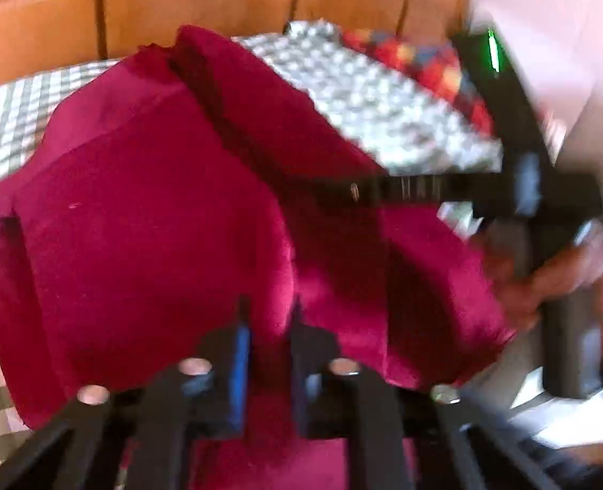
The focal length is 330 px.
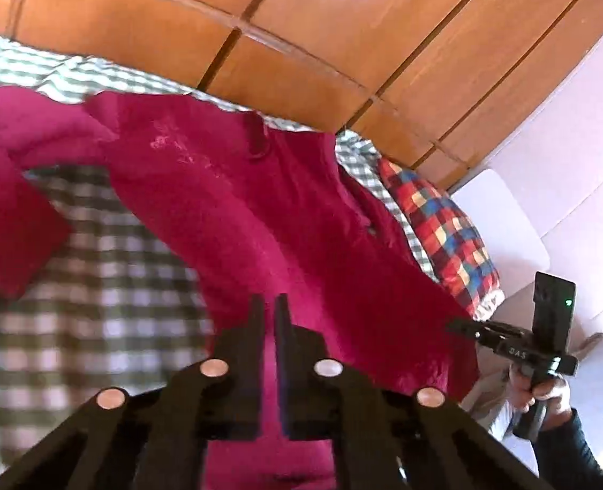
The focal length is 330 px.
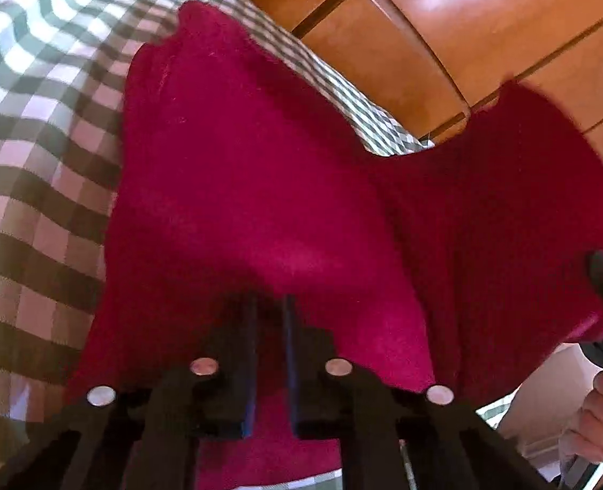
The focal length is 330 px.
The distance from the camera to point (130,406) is 7 cm.
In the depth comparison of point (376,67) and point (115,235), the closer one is point (115,235).
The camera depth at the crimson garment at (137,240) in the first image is 17 cm.
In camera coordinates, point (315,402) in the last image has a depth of 7 cm.
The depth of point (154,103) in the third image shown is 14 cm.
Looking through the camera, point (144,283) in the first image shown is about 15 cm away.
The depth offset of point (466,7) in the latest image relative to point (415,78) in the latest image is -14 cm.
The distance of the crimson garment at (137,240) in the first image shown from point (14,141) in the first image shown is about 25 cm.
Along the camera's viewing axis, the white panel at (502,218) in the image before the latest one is 124 cm out.
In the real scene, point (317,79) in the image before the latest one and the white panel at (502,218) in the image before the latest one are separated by 105 cm, point to point.
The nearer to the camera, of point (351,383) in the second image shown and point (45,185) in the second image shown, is point (351,383) in the second image shown.
